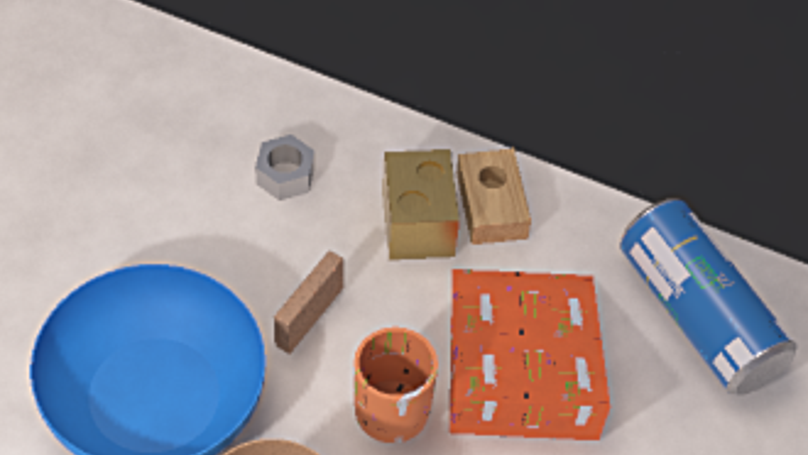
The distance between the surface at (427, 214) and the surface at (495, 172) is 3.2 inches.
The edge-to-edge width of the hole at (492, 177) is 0.8 inches.
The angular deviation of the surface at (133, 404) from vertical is 90°.
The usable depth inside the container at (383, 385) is 2.4 inches.
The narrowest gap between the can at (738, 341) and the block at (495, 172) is 2.4 inches.
